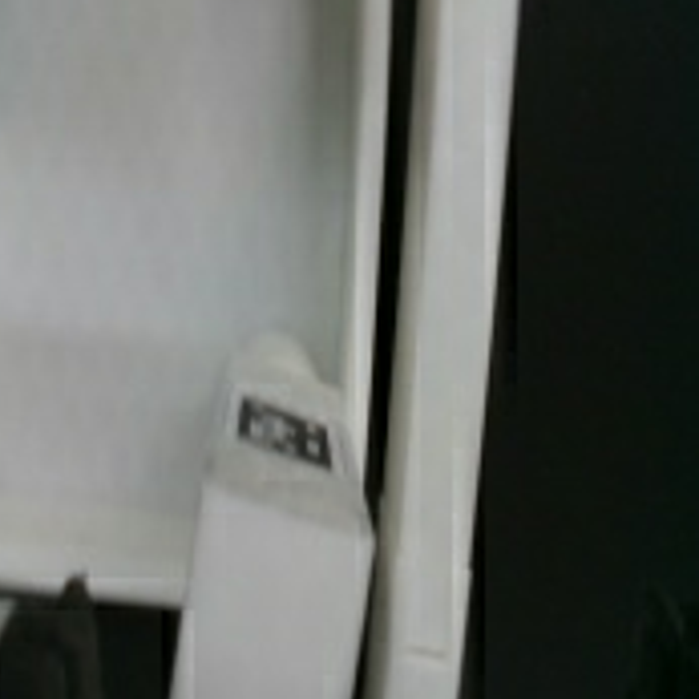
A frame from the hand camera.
What's the z-distance of pixel [373, 329] from the camera? Answer in cm. Just the number. 18.3
Distance of pixel [139, 422] relative to pixel [151, 216]? Answer in cm. Just the number. 3.6
How much is the distance from pixel [216, 377] to pixel [373, 329]? Answer in cm. Just the number. 5.0
I need the actual distance from pixel [171, 309] to pixel [74, 272], not the on-screen one. Answer in cm. Just the number. 2.8
What's the distance to pixel [216, 377] from the camera position? Answer in cm. Just the number. 19.4
Estimate depth: pixel [74, 272]. Answer in cm. Just the number. 18.6
If I'm looking through this camera, how far away is pixel [151, 216]? Answer in cm. Just the number. 18.7
Distance of pixel [171, 309] from the lens? Answer in cm. Just the number. 19.0
